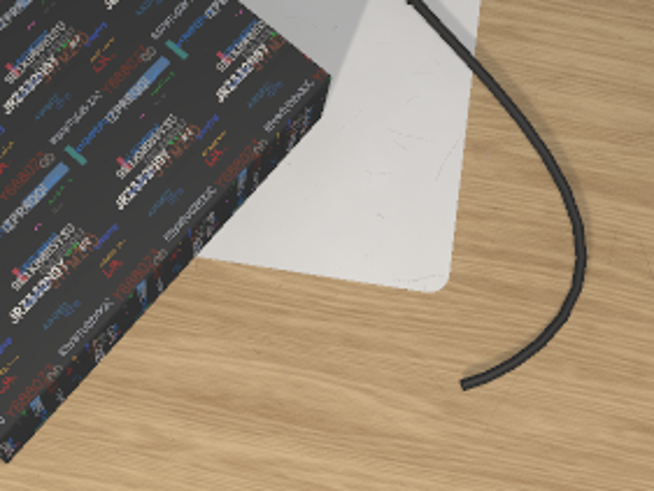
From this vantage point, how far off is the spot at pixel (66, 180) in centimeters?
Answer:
67.3 centimetres
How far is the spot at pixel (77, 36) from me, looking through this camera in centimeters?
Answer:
69.1 centimetres
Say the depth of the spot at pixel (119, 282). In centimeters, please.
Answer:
66.4 centimetres
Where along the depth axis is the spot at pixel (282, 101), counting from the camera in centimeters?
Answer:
69.1 centimetres
